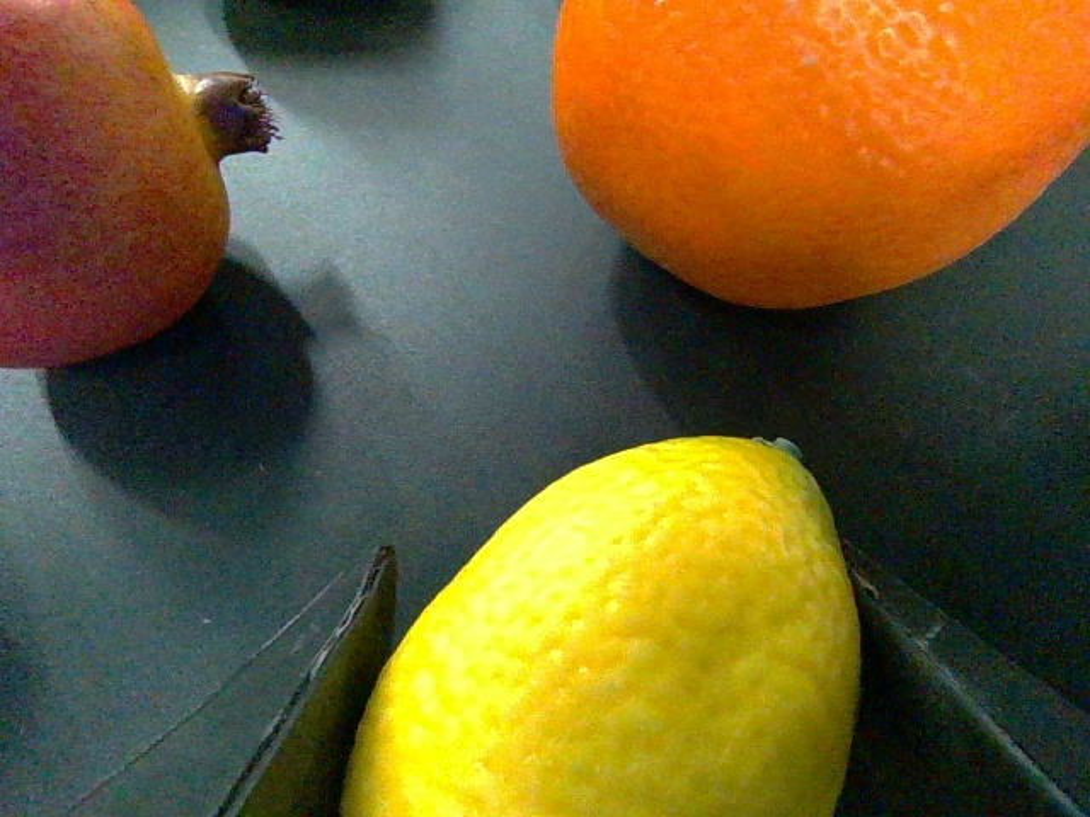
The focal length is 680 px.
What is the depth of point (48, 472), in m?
0.137
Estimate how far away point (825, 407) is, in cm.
13.6
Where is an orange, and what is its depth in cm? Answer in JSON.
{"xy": [818, 138], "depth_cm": 8.9}
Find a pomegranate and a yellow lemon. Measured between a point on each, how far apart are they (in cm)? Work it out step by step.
Pomegranate: at (86, 189), depth ≈ 10.8 cm
Yellow lemon: at (631, 632), depth ≈ 6.5 cm
Difference across the image ≈ 10.0 cm
Depth difference = 10.8 - 6.5 = 4.3 cm
Distance = √(difference across the image² + depth difference²) = √(10.0² + 4.3²) = 10.9 cm
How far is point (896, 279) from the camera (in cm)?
11.3
